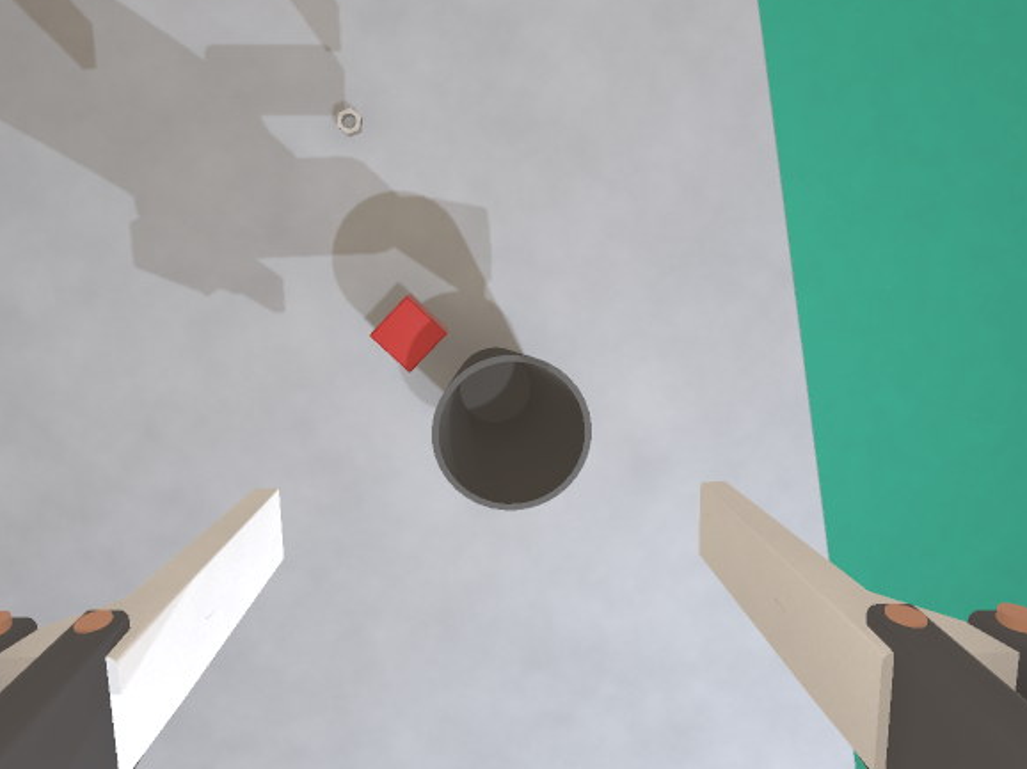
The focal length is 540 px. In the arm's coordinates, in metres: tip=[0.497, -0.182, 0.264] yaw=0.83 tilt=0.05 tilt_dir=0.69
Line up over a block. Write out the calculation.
Block: at (409, 332)
Where the gripper would land: (467, 371)
Error right in the image ≈ -0.032 m
Error up in the image ≈ 0.028 m
Image right, in the arm's axes = (cos(yaw), sin(yaw)) = (cos(0.83), sin(0.83)) = (0.675, 0.738)
Image up, in the arm's axes = (-sin(yaw), cos(yaw)) = (-0.738, 0.675)
Move = error right × image right + error up × image up = -0.032 × (0.675, 0.738) + 0.028 × (-0.738, 0.675) = (-0.042, -0.005) m
Target = tip + move = (0.497, -0.182) + (-0.042, -0.005) = (0.455, -0.187) m
Distance to move = √((-0.042)² + (-0.005)²) = 0.042 m
Lined up before moving (within 0.02 m)? 0.042 ≥ 0.02, so no
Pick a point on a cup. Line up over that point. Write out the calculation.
Cup: at (510, 430)
Where the gripper would land: (467, 371)
Error right in the image ≈ 0.025 m
Error up in the image ≈ -0.033 m
Image right, in the arm's axes = (cos(yaw), sin(yaw)) = (cos(0.83), sin(0.83)) = (0.675, 0.738)
Image up, in the arm's axes = (-sin(yaw), cos(yaw)) = (-0.738, 0.675)
Move = error right × image right + error up × image up = 0.025 × (0.675, 0.738) + (-0.033) × (-0.738, 0.675) = (0.041, -0.004) m
Target = tip + move = (0.497, -0.182) + (0.041, -0.004) = (0.538, -0.186) m
Distance to move = √(0.041² + (-0.004)²) = 0.041 m
Lined up before moving (within 0.02 m)? 0.041 ≥ 0.02, so no
